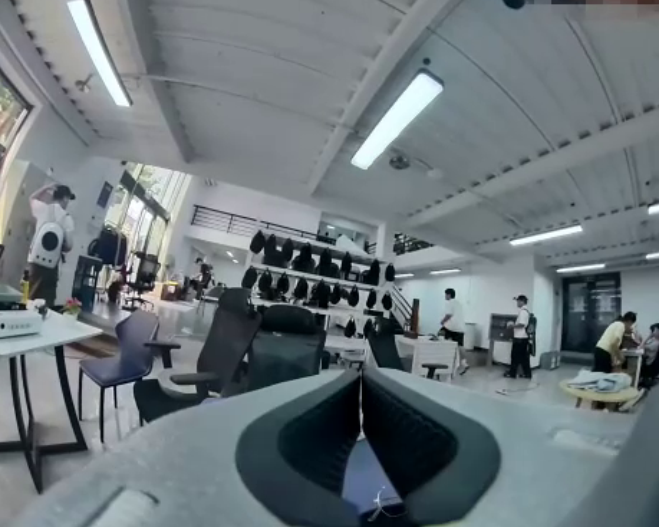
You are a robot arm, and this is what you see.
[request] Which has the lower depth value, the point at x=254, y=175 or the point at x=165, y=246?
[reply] the point at x=254, y=175
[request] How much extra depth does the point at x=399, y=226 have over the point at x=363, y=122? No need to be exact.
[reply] 193 cm
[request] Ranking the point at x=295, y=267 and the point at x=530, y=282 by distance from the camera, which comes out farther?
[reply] the point at x=530, y=282
